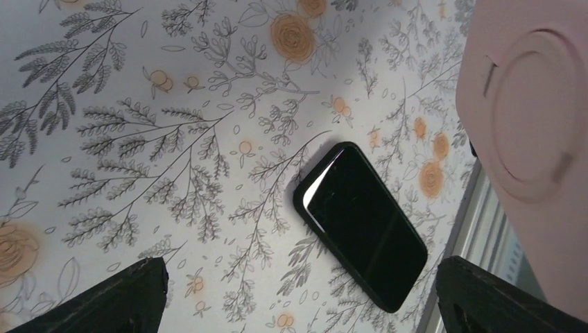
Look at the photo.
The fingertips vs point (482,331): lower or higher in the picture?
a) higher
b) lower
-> a) higher
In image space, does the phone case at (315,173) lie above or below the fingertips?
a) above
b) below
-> a) above
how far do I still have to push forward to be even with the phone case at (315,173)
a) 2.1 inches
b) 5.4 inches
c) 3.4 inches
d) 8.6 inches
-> b) 5.4 inches
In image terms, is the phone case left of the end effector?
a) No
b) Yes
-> a) No
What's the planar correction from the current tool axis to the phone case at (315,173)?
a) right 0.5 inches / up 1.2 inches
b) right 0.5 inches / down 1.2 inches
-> b) right 0.5 inches / down 1.2 inches
